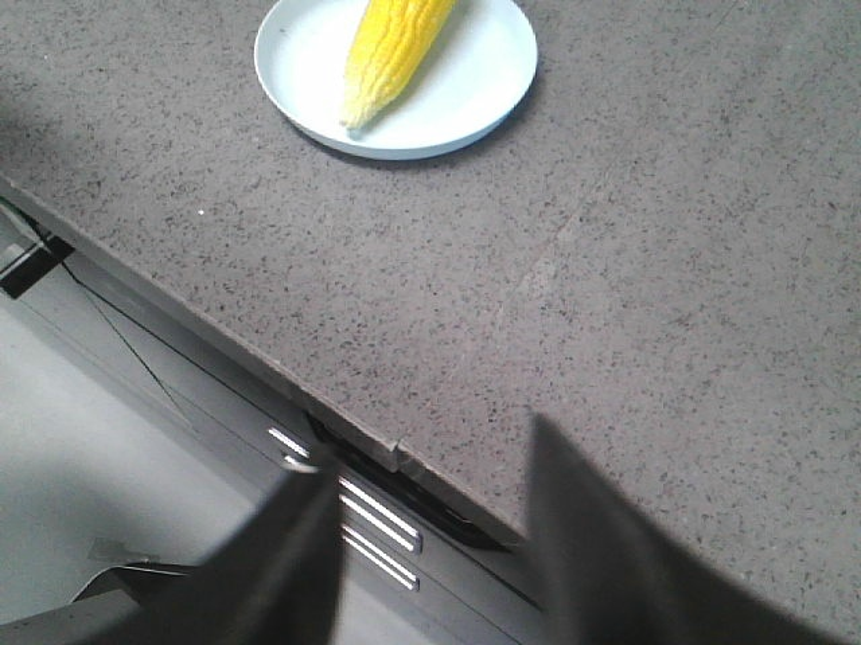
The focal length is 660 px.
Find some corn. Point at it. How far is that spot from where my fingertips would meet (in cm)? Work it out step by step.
Where the fingertips would meet: pixel (443, 488), depth ≈ 11.7 cm
Corn: pixel (398, 30), depth ≈ 40.7 cm
Forward = object depth - fingertip depth = 40.7 - 11.7 = 29.0 cm
Right of the fingertips ≈ -2.0 cm
Down from the fingertips ≈ -20.1 cm
Total distance = √(forward² + right² + down²) = √(29.0² + (-2.0)² + (-20.1)²) = 35.3 cm
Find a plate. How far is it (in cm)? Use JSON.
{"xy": [476, 73], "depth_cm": 44.8}
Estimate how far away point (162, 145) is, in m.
0.413
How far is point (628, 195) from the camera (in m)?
0.401
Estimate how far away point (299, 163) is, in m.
0.408
